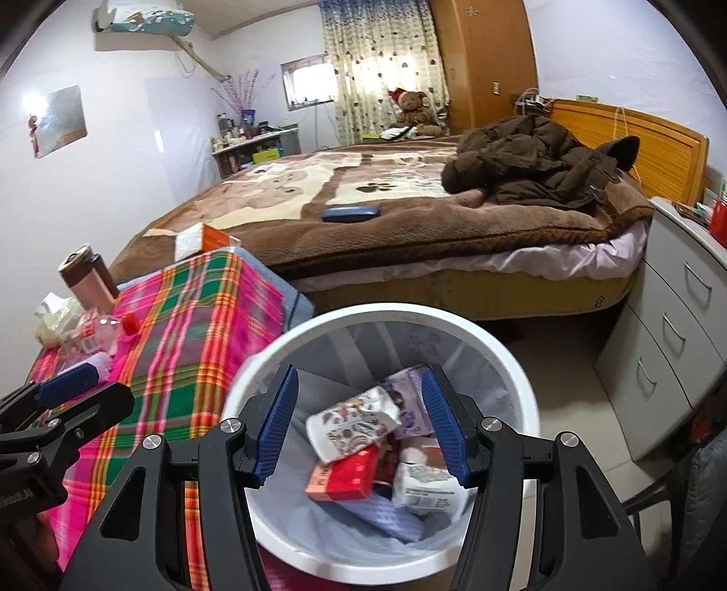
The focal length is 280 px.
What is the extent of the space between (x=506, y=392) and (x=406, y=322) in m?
0.117

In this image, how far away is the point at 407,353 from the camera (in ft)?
0.959

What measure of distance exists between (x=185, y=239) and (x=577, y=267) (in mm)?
843

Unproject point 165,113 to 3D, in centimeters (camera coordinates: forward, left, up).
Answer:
(137.1, 143.7, 142.8)

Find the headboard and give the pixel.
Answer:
[636,132]

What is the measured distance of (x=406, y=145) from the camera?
146.6 centimetres

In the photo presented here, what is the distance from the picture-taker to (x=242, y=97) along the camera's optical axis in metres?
2.008

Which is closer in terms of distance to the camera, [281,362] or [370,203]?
[281,362]

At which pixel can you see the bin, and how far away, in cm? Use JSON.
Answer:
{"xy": [523, 391], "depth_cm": 17.2}

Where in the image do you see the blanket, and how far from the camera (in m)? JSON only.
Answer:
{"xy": [409, 227], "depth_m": 0.531}

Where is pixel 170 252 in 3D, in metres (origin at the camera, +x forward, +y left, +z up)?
(0.666, 0.529, 0.145)

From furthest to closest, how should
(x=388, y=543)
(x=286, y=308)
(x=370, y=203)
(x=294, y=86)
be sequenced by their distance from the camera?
1. (x=294, y=86)
2. (x=370, y=203)
3. (x=286, y=308)
4. (x=388, y=543)

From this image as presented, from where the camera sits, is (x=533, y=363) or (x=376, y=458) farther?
(x=533, y=363)

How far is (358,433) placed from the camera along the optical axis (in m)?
0.239

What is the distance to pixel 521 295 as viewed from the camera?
0.546 metres

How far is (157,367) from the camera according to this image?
0.820 ft

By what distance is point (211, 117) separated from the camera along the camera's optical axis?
75.73 inches

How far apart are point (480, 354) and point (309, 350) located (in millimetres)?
161

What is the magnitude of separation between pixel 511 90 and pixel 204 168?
2.451 metres

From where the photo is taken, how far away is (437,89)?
1.814 meters
